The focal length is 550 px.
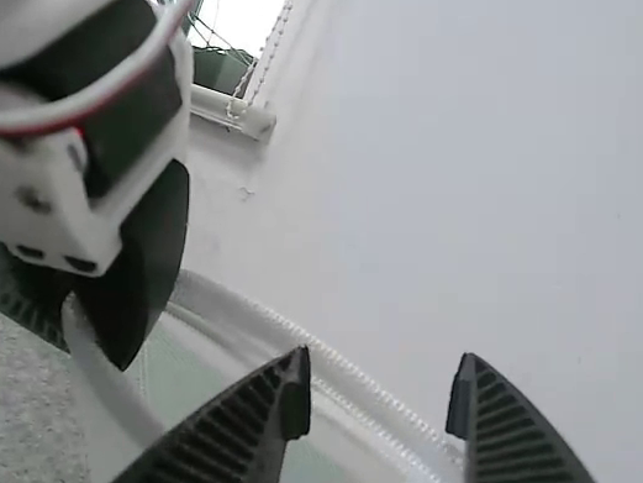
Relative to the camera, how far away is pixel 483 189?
42.0 centimetres

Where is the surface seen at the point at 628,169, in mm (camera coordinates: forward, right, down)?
(375, 211, -49)

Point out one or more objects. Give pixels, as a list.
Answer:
- pouch [193, 378]

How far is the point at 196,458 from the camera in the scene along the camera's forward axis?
0.091m

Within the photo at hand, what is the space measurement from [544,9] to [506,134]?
114 millimetres

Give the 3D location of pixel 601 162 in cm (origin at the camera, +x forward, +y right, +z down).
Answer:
(38.6, 19.8, -5.6)

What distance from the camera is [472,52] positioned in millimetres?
464

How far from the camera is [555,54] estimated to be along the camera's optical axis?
43.1 cm

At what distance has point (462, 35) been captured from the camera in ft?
1.557

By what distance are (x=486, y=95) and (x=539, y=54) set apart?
1.99 inches

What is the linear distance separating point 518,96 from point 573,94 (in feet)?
0.130

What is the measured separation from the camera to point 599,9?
42.5cm

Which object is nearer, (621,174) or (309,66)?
(621,174)

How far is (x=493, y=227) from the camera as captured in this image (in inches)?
16.00

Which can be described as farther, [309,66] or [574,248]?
[309,66]

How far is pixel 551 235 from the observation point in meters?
0.386

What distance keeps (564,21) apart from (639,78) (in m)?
0.081
